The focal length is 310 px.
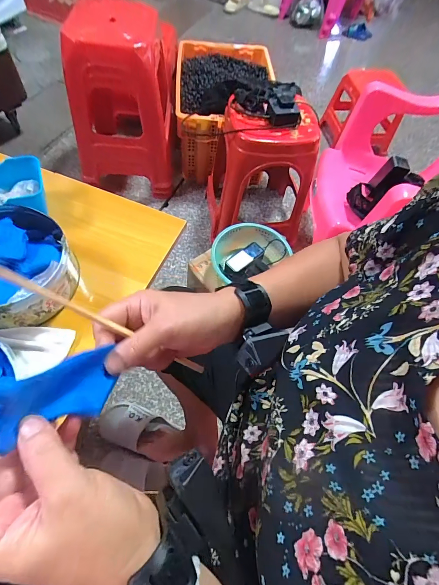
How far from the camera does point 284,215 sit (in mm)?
1275

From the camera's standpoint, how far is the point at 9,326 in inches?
17.04

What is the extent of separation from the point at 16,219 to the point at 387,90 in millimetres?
1018

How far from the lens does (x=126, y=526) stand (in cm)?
18.1

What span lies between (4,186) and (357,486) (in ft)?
2.185

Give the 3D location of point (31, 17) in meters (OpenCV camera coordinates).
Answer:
(-0.980, -1.435, 1.595)

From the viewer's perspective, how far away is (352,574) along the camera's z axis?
0.506ft

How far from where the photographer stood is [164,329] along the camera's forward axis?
0.261 m

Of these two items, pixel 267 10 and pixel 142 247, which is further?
pixel 267 10

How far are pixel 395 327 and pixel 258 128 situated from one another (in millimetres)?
798

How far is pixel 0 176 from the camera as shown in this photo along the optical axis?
21.12 inches

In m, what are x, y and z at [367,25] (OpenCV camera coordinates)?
(0.980, -1.768, 2.027)

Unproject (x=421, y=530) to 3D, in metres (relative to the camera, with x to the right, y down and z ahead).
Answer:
(0.100, 0.118, 0.152)

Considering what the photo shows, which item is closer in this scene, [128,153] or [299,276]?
[299,276]

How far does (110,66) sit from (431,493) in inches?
44.27

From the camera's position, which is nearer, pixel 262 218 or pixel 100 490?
pixel 100 490

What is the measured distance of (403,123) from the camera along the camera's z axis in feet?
4.638

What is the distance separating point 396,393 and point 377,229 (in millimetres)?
190

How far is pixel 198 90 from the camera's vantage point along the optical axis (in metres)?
1.139

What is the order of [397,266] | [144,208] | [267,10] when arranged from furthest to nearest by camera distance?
[267,10]
[144,208]
[397,266]

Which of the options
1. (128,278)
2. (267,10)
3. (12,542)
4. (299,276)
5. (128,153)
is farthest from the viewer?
(267,10)

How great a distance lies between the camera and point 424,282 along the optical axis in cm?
21.8

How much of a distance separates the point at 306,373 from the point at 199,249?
949mm
